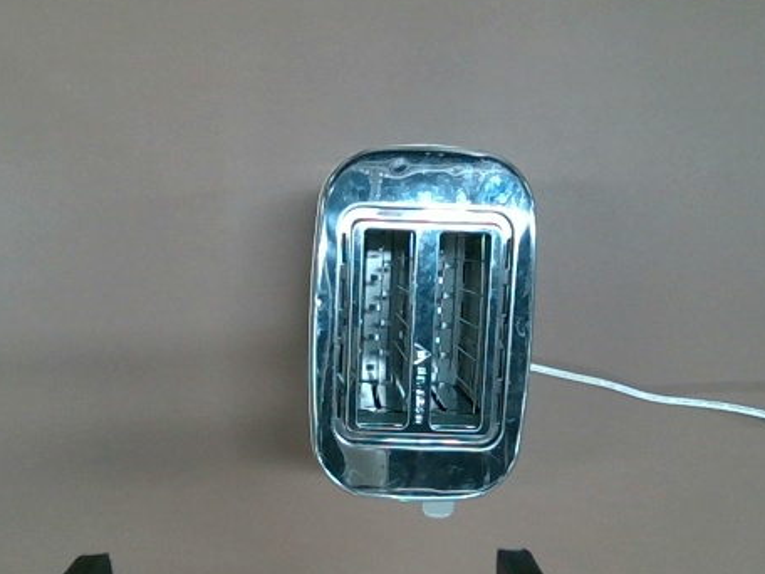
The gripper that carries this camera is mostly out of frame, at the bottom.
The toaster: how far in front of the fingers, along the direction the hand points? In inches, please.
Around 11.6 inches to go.
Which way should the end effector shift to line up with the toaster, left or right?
Easy: right.
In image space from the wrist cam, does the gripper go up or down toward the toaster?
Up in the wrist-cam view.
